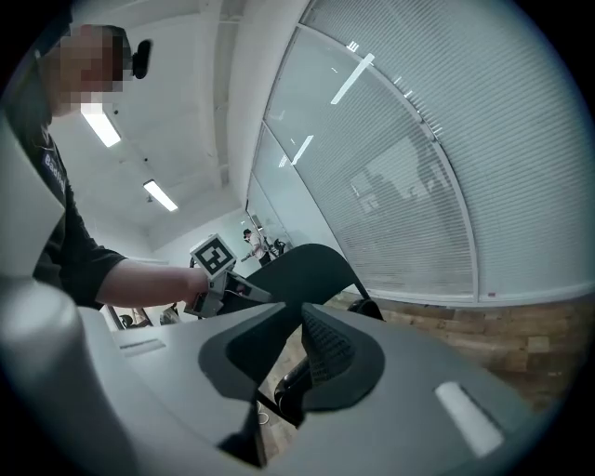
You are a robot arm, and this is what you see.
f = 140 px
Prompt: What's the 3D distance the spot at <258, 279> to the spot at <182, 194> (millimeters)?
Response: It's about 4159 mm.

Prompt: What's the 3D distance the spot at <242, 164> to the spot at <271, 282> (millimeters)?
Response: It's about 2857 mm.

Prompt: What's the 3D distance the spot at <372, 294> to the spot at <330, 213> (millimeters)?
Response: It's about 1020 mm.

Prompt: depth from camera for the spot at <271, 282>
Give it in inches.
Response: About 13.7 in from the camera.

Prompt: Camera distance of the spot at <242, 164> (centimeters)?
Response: The camera is 251.8 cm from the spot at <242, 164>.

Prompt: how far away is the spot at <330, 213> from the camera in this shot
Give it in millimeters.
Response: The depth is 1396 mm.

